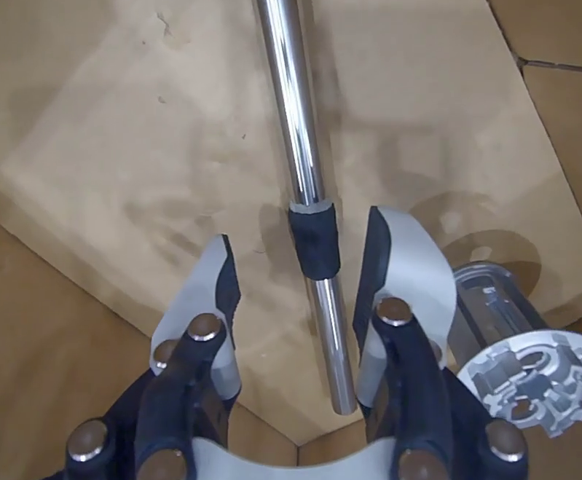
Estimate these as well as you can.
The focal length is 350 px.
Operator: How far apart are the cast metal housing at (525,375) and the chrome tube at (280,54) in real space, point to point, in centimeters? Round it.
Robot: 15 cm
Operator: I need to know: is the surface at (207,399) nearer the camera than the chrome tube at (280,54) is? Return a boolean.
Robot: True
Operator: Is the camera closer to the cast metal housing at (525,375) than to the surface at (567,432)? Return a boolean.
Robot: True
Operator: Can you estimate how far the surface at (207,399) is from the surface at (494,248), in centimeters? Round it.
Robot: 15 cm
Operator: Find the distance between the surface at (35,358) and the camera. Answer in centimeters. Round it.
Robot: 15 cm
